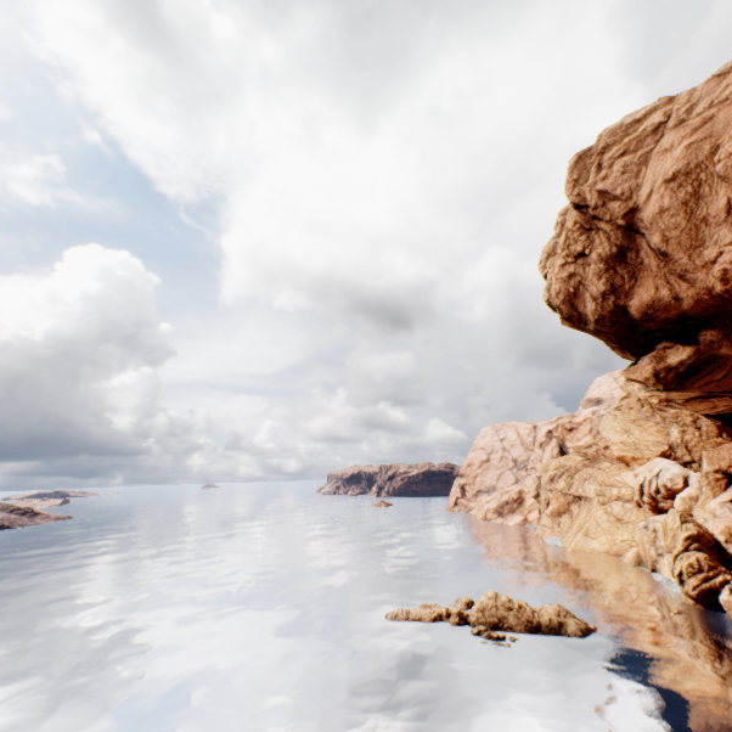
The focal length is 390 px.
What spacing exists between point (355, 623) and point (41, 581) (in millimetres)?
45837

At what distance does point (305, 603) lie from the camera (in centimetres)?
4073

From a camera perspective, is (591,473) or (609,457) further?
(609,457)

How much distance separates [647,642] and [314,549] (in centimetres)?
5051

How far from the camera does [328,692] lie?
2444 cm

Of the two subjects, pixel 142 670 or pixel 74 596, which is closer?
pixel 142 670

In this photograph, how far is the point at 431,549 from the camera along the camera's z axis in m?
66.3

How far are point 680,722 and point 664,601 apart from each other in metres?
22.8

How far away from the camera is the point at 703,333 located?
1878cm

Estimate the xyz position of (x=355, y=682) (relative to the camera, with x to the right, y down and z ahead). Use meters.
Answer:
(-0.70, 20.92, 25.49)

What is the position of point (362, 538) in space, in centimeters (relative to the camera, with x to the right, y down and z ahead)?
(-68, 3474, 7805)

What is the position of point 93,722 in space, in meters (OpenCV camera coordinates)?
(-15.58, 20.38, 21.83)

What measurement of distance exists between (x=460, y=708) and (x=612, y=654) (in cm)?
1393

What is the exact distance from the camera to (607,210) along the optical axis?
70.6ft

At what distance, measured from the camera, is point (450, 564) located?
55388 mm

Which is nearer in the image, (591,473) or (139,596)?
(139,596)

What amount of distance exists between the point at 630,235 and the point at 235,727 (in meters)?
34.3

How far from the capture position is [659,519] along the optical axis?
50.0 m

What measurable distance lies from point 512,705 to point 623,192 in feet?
96.4

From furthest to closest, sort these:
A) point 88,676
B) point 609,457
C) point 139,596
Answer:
point 609,457
point 139,596
point 88,676

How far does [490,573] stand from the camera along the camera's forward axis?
166 ft

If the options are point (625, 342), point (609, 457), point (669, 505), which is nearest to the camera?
point (625, 342)

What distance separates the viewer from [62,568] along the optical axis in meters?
58.6
